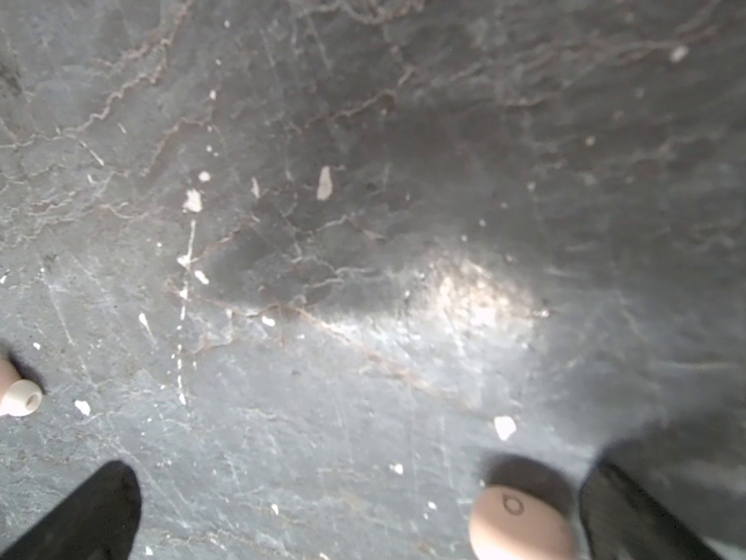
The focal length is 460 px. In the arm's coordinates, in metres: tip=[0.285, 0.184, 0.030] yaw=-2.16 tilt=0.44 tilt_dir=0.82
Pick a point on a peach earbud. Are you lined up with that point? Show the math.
Peach earbud: at (522, 538)
Spot straight below the gripper: (393, 413)
Offset right in the image ≈ 0.032 m
Offset up in the image ≈ -0.012 m
Image right, in the arm's axes = (cos(yaw), sin(yaw)) = (cos(-2.16), sin(-2.16)) = (-0.556, -0.831)
Image up, in the arm's axes = (-sin(yaw), cos(yaw)) = (0.831, -0.556)
Move = offset right × image right + offset up × image up = 0.032 × (-0.556, -0.831) + (-0.012) × (0.831, -0.556) = (-0.028, -0.020) m
Goal = tip + move = (0.285, 0.184) + (-0.028, -0.020) = (0.257, 0.164) m
Distance to move = √((-0.028)² + (-0.020)²) = 0.034 m
Lined up (within 0.02 m)? 0.034 ≥ 0.02, so no
